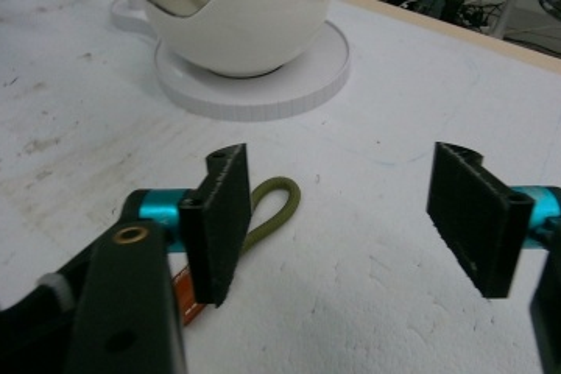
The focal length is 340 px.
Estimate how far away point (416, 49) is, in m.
0.33
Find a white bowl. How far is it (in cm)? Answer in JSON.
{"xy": [240, 36], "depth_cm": 21.3}
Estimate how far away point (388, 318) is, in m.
0.16
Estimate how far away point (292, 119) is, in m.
0.25
